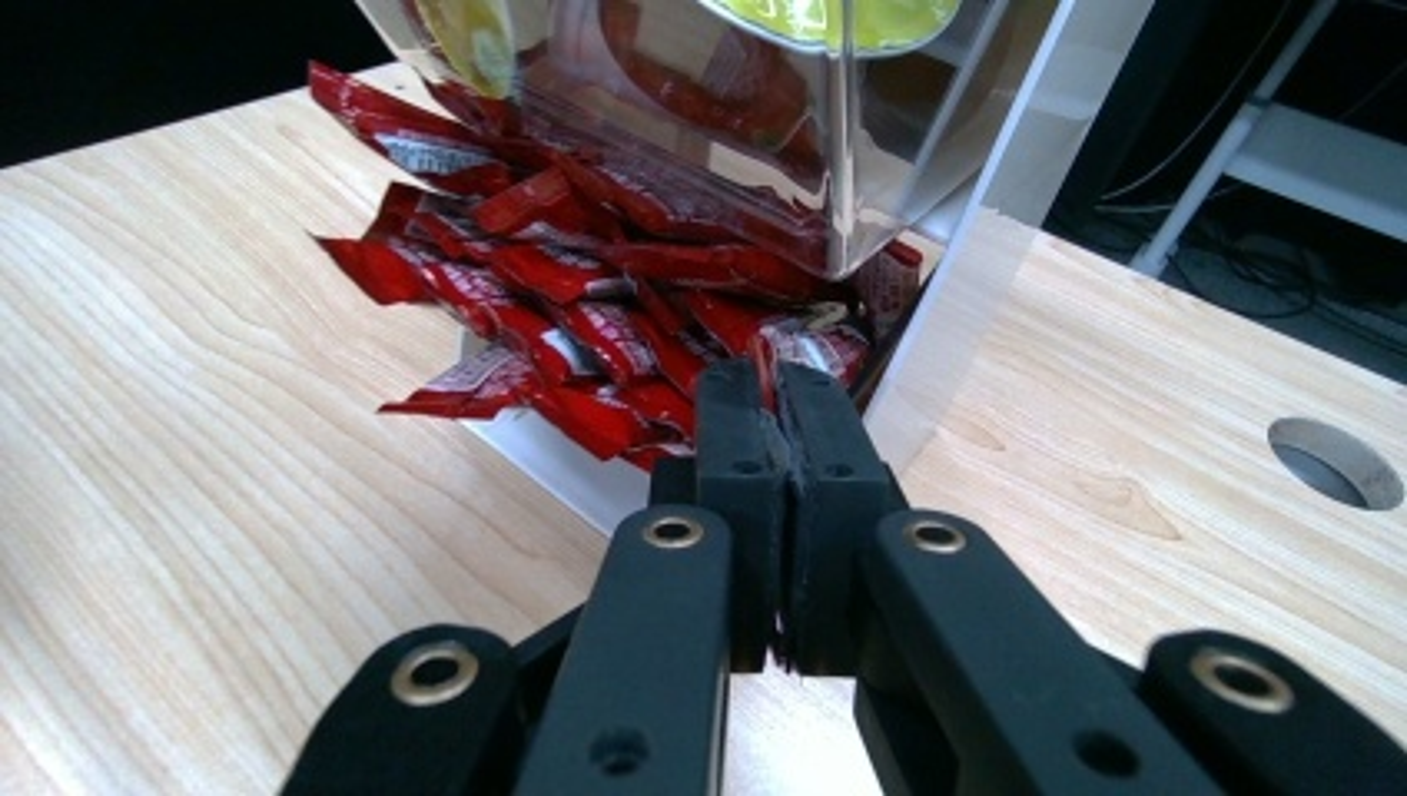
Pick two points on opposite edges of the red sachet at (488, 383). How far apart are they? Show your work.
Actual span ≈ 2.6 cm
Edge pixels: (417, 414), (530, 365)
Span in pixels = √((530 - 417)² + (414 - 365)²) = 123 px
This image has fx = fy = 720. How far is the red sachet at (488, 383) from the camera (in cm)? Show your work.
Distance = focal length · actual span / span in pixels = 720 · 2.6 / 123 = 15.2 cm
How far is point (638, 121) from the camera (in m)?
0.124
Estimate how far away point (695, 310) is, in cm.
15.0
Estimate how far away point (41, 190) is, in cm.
33.3
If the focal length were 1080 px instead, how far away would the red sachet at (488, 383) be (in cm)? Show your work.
Distance = focal length · actual span / span in pixels = 1080 · 2.6 / 123 = 22.8 cm
